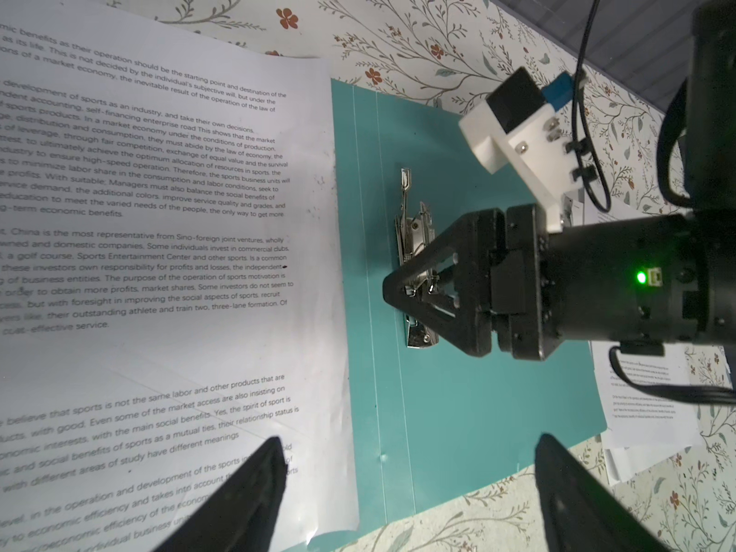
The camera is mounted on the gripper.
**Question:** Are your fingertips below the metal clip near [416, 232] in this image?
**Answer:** Yes.

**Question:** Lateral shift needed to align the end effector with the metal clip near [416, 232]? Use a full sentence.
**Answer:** For the fingers to line up with the metal clip near [416, 232], the hand should shift 0.9 cm to the right.

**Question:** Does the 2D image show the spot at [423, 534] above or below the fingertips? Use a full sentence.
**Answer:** The spot at [423, 534] appears below the fingertips in the 2D image.

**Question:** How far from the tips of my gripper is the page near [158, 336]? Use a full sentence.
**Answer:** The gap between the jaw tips and the page near [158, 336] is about 15.4 cm.

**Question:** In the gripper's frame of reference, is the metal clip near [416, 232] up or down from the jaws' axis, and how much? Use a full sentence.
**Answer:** In gripper coordinates, the vertical delta from the gripper's pointing axis to the metal clip near [416, 232] is 0.6 cm up.

